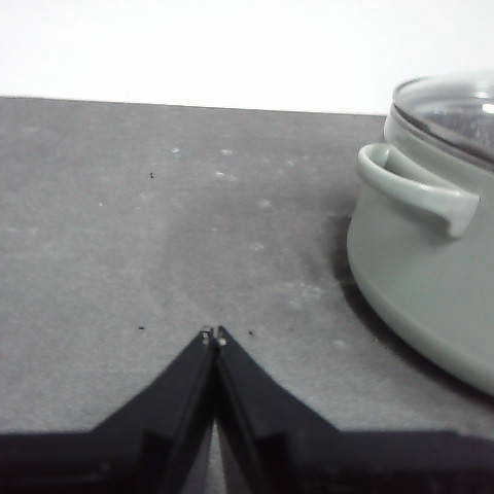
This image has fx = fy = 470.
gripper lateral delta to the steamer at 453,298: Right: 13 centimeters.
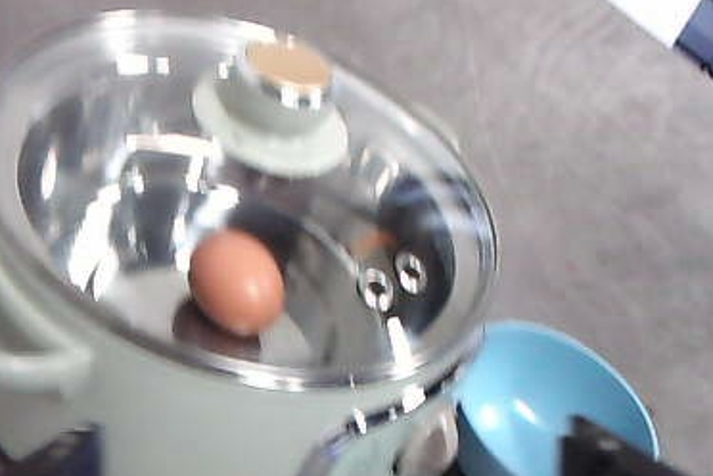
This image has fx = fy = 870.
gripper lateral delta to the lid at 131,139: Left: 11 centimeters.
